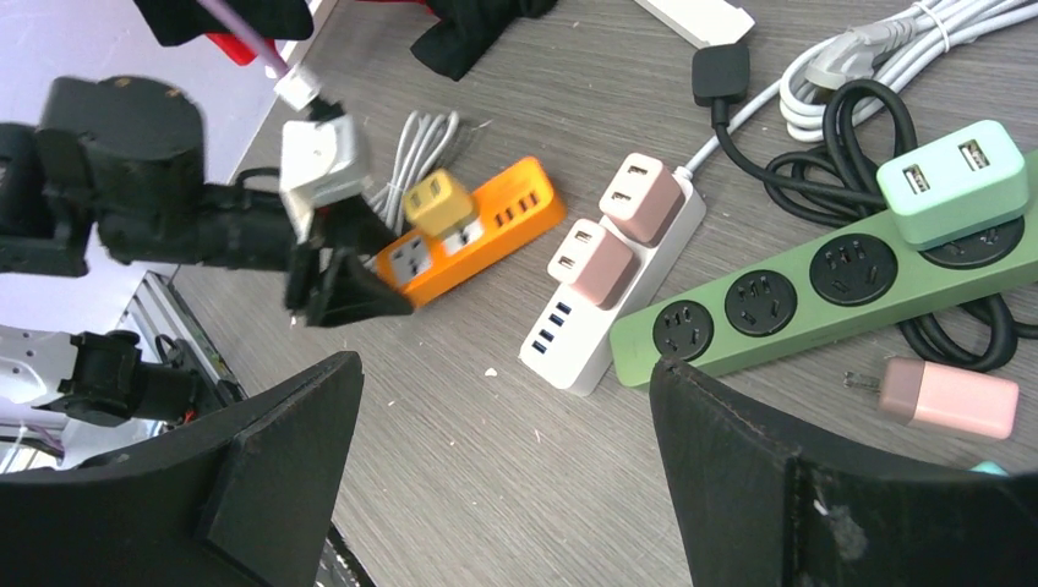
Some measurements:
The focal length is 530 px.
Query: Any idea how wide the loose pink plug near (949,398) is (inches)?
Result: 1.1 inches
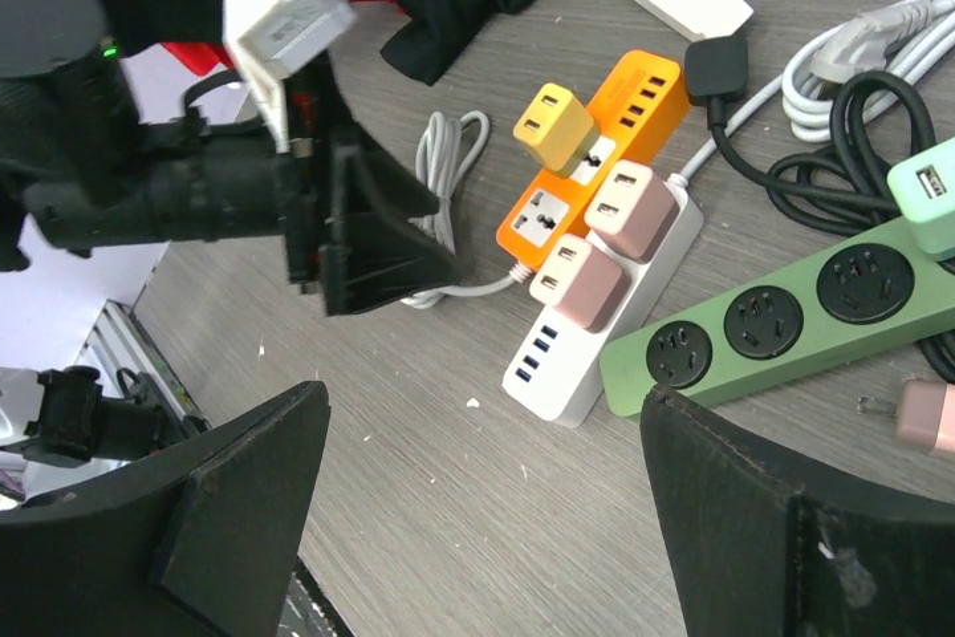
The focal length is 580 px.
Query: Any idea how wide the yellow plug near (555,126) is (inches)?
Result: 1.8 inches
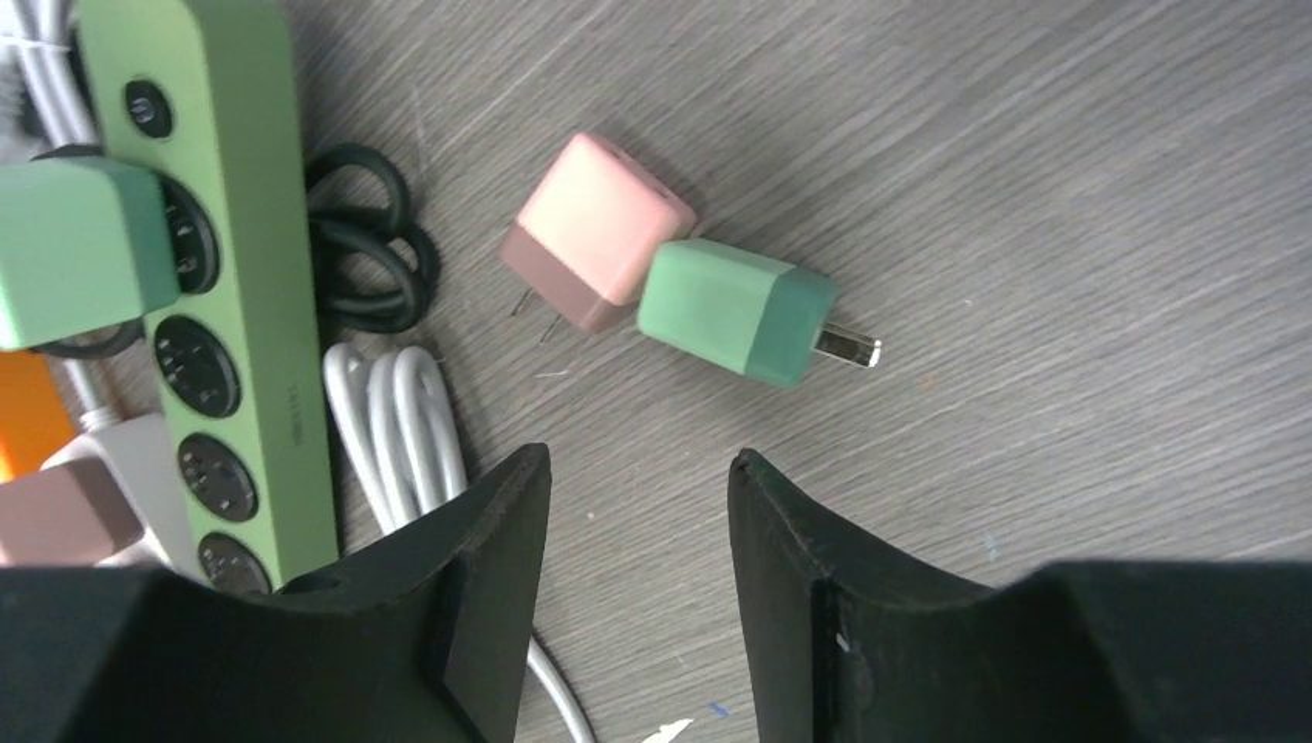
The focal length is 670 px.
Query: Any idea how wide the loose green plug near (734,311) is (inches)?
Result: 1.2 inches
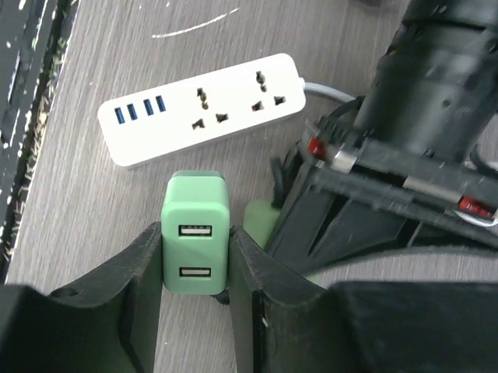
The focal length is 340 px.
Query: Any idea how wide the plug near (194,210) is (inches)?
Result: 1.0 inches
